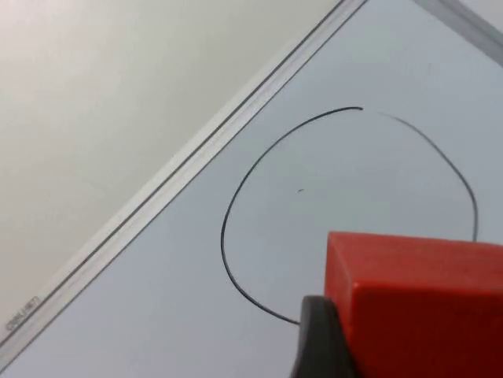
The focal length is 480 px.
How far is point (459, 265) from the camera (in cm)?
9.6
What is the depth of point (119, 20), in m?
0.298
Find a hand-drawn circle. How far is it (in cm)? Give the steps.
Position in the image: (372, 133)
Opposite edges: (223, 259), (445, 155)
Size in the image = √((445 - 223)² + (259 - 155)²) = 245 px
Actual size ≈ 13.7 cm
Depth = focal length · actual size / size in the image = 480 · 13.7 / 245 = 26.8 cm
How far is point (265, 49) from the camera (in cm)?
29.2
